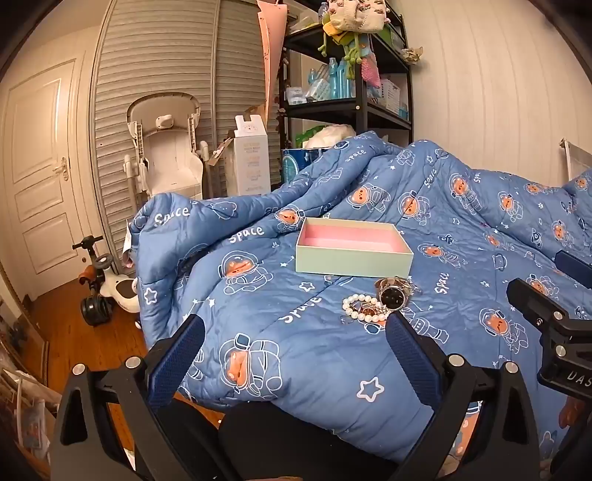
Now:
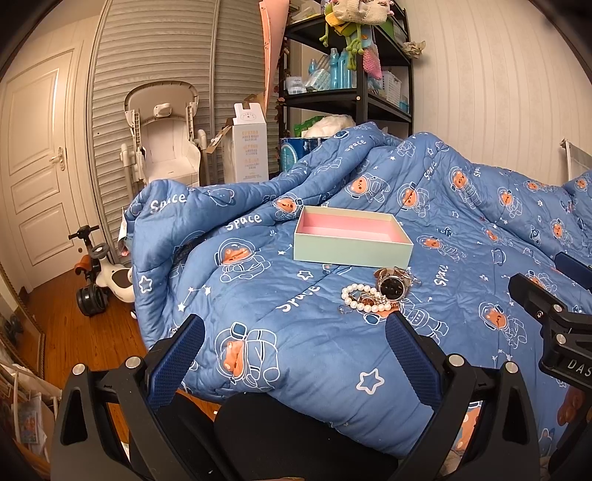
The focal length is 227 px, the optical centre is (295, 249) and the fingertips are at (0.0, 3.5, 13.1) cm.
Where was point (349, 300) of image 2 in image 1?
[350, 310]
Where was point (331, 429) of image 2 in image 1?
[333, 436]
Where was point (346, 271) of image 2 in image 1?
[348, 281]
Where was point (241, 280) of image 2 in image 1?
[244, 292]
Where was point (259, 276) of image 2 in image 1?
[262, 288]
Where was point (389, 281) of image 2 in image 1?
[390, 291]
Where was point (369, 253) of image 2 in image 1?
[370, 263]
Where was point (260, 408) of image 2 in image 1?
[264, 416]
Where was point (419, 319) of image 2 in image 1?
[419, 327]
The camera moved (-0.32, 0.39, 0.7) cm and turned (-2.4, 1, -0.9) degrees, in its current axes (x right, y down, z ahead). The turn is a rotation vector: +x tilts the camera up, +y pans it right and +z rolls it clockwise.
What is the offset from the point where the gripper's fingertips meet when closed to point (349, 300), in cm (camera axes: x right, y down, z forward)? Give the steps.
Match in image 1: (350, 310)
Lens distortion: small
Without the rotation = (350, 310) rotated by (2.4, -1, 0.9) degrees = (344, 301)
Disparity in x = 344 − 349 = -5 px, too small to triangulate
Estimated depth ≈ 28.6 cm
Right of the camera ≈ 7.1 cm
Down from the camera ≈ 6.7 cm
Offset = (right, down, depth) − fingertips = (7.1, 6.7, 28.6) − (0.0, 3.5, 13.1) = (7.1, 3.2, 15.5) cm
Between the fingers? no
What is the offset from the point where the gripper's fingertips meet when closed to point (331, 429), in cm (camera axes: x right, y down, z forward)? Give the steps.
Match in image 1: (333, 436)
Lens distortion: too large to triangulate
Estimated depth ≈ 17.9 cm
Right of the camera ≈ 3.8 cm
Down from the camera ≈ 18.7 cm
Offset = (right, down, depth) − fingertips = (3.8, 18.7, 17.9) − (0.0, 3.5, 13.1) = (3.8, 15.2, 4.8) cm
Between the fingers? no
